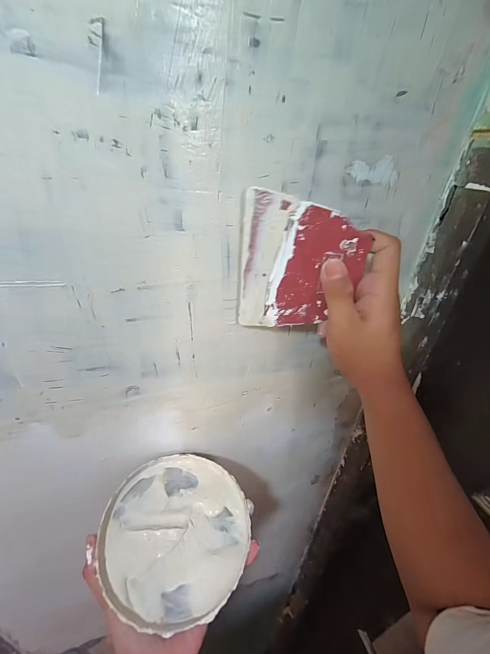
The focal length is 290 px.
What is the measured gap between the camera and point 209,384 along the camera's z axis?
33.6cm

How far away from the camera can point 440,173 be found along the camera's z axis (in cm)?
29.1

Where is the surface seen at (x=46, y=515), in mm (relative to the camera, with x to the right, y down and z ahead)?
(-238, 225, 347)

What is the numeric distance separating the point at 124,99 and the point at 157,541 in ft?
1.24

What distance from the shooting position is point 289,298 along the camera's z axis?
0.27m

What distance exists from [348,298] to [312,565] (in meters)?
0.74

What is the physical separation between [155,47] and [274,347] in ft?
0.87

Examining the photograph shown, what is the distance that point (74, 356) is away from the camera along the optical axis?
262 mm

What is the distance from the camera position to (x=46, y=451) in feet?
1.00

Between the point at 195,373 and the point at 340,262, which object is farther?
the point at 195,373

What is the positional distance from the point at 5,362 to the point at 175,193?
20.0cm

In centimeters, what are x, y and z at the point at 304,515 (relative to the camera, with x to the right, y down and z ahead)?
(12.5, 39.5, 60.7)

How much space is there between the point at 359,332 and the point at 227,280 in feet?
0.41

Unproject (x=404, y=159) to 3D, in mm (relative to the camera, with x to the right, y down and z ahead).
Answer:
(149, -157, 271)

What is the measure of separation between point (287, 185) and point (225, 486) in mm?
329

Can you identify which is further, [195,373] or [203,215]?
[195,373]

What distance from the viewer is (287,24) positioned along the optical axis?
0.633 feet

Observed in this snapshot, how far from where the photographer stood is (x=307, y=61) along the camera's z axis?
20.6 cm

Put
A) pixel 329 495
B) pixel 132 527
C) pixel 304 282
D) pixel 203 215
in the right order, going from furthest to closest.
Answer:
pixel 329 495, pixel 132 527, pixel 304 282, pixel 203 215

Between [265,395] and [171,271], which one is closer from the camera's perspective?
[171,271]

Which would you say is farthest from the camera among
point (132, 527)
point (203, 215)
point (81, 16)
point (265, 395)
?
point (265, 395)

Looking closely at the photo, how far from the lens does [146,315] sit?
0.874ft

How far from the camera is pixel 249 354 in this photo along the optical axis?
1.084 feet
